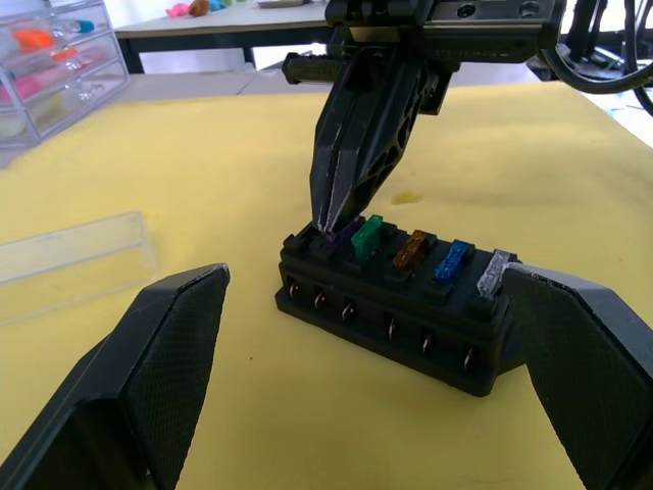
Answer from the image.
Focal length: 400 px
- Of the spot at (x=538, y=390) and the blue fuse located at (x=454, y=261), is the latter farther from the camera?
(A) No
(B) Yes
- B
